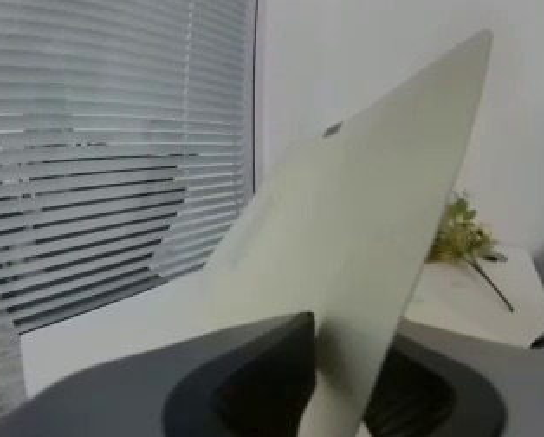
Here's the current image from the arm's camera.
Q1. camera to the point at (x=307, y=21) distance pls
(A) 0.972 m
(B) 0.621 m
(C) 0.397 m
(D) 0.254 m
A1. B

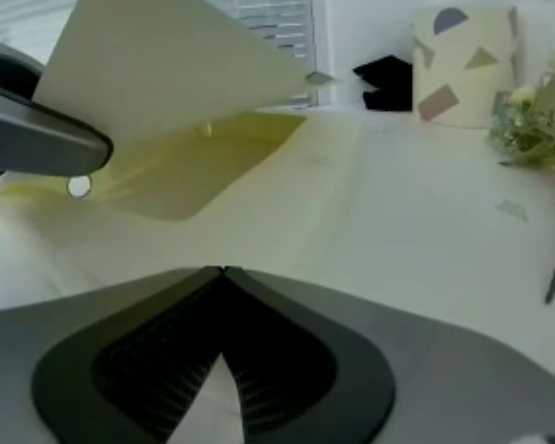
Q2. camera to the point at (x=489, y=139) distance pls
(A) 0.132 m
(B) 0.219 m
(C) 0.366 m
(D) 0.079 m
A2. C

